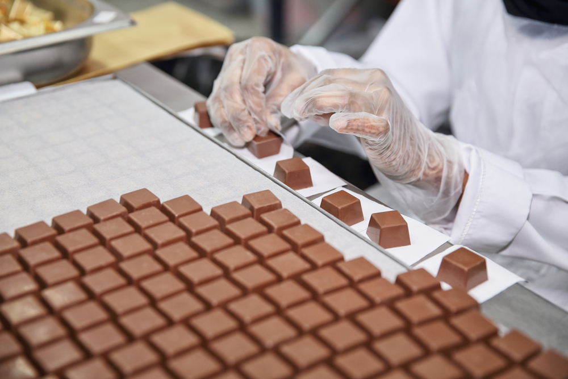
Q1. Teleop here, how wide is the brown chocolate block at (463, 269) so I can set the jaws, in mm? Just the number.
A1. 31

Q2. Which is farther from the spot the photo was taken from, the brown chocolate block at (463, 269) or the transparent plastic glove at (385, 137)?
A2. transparent plastic glove

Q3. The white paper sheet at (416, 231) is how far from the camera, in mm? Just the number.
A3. 588

